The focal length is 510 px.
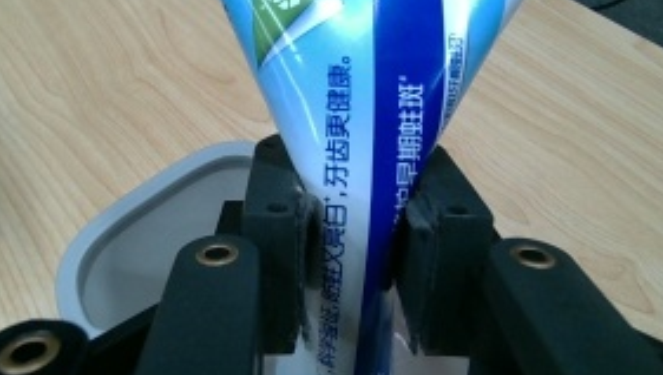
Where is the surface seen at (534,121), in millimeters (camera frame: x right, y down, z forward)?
(120, -40, 310)

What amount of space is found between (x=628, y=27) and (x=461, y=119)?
1.267m

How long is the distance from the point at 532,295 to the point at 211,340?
0.040m

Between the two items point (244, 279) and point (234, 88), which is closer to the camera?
point (244, 279)

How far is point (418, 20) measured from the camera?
0.256 feet

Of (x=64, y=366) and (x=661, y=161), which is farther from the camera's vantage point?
(x=661, y=161)

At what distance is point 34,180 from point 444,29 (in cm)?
27.8

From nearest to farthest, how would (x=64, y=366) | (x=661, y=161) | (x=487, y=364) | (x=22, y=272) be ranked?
1. (x=64, y=366)
2. (x=487, y=364)
3. (x=22, y=272)
4. (x=661, y=161)

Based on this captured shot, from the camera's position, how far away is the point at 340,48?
7.8 centimetres

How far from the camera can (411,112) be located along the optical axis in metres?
0.082

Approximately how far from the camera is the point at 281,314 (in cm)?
8.1

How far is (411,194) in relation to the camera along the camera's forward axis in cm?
8.7

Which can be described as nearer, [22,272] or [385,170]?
[385,170]

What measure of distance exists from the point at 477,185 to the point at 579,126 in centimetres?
7.8

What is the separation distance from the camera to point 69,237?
0.266 metres

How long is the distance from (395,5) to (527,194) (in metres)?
0.230

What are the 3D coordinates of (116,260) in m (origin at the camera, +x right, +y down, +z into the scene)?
(-0.063, 0.021, 0.147)

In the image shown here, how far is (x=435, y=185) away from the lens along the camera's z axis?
0.086 metres

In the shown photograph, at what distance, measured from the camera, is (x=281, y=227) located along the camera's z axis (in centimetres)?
7.7

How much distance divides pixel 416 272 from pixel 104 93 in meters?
0.290

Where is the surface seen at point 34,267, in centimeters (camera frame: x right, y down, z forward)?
(-15.2, 4.1, 25.6)

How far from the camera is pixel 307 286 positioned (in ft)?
0.297

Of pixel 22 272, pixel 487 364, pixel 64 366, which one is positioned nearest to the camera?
pixel 64 366
